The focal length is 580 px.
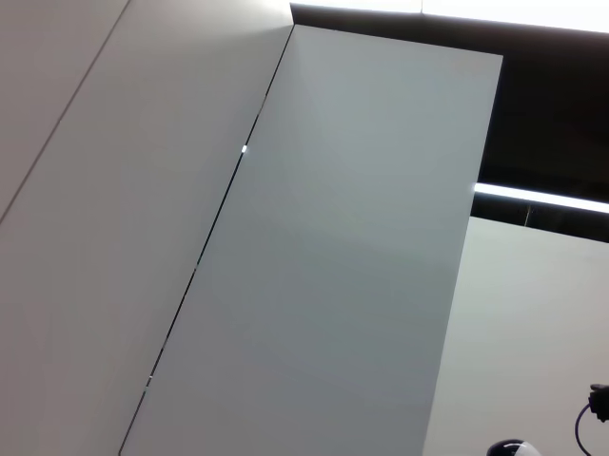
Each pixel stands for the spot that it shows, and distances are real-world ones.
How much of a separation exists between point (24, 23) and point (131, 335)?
1.369 feet

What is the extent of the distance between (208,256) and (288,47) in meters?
0.447

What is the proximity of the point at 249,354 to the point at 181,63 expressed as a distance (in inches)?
16.40

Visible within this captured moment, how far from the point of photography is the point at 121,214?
27.25 inches

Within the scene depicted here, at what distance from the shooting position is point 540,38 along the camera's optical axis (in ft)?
8.042

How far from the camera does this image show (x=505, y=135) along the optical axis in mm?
2962

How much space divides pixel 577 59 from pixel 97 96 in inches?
94.97

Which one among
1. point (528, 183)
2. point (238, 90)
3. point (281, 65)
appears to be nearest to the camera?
point (238, 90)

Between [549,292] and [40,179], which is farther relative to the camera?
[549,292]

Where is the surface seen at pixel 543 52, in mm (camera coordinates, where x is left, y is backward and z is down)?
(-1053, -2505, -761)

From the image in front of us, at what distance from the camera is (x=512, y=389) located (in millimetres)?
2221

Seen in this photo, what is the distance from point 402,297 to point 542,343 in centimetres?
168.5

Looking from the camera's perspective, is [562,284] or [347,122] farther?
[562,284]

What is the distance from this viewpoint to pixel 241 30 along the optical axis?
0.905 m

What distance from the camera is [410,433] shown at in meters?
0.774

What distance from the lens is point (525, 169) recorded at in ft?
10.236

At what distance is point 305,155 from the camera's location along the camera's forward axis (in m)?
0.991

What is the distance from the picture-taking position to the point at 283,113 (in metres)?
1.037

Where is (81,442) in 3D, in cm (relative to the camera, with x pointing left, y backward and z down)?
(26.1, -70.7, 25.7)

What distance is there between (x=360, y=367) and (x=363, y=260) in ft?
0.539

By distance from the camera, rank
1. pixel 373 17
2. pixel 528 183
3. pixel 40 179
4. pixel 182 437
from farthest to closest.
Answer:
pixel 528 183 → pixel 373 17 → pixel 182 437 → pixel 40 179

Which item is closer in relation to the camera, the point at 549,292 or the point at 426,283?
the point at 426,283

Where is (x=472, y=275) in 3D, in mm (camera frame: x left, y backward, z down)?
(-737, -2456, 191)
